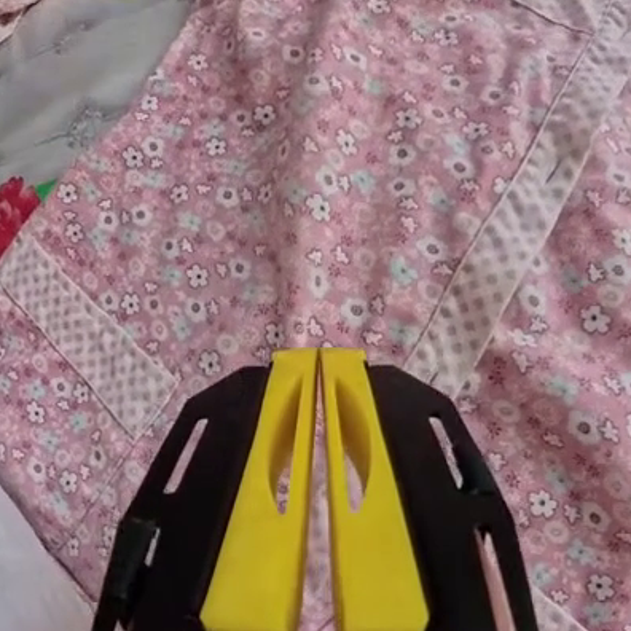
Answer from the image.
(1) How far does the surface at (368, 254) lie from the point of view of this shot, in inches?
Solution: 8.1 inches
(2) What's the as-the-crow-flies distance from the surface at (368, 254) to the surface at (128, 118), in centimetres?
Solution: 18.3 centimetres
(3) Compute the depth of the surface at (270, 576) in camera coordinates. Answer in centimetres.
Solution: 6.2 centimetres
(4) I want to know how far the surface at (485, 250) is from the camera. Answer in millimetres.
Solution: 190 millimetres
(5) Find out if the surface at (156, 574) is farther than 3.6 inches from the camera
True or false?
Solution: False
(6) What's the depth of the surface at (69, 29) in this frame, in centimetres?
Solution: 32.0 centimetres
